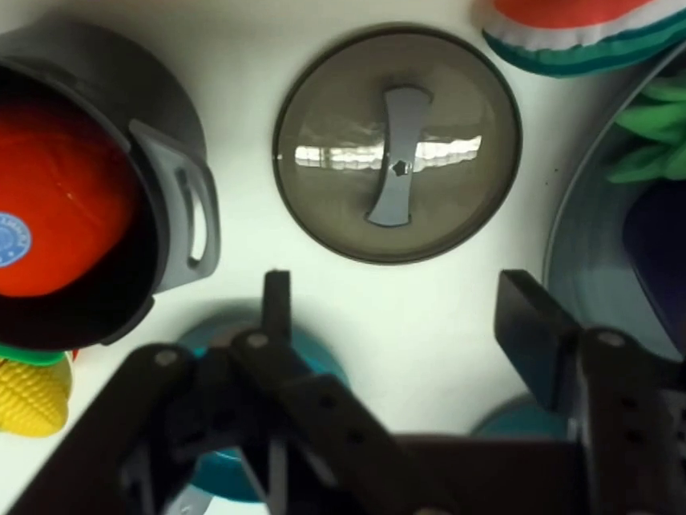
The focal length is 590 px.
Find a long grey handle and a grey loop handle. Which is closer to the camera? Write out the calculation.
Long grey handle: at (409, 100), depth ≈ 25.9 cm
Grey loop handle: at (185, 183), depth ≈ 20.0 cm
Depths: 20.0 < 25.9
Closer: grey loop handle
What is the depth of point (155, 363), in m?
0.113
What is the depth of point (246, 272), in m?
0.304
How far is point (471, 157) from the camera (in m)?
0.270
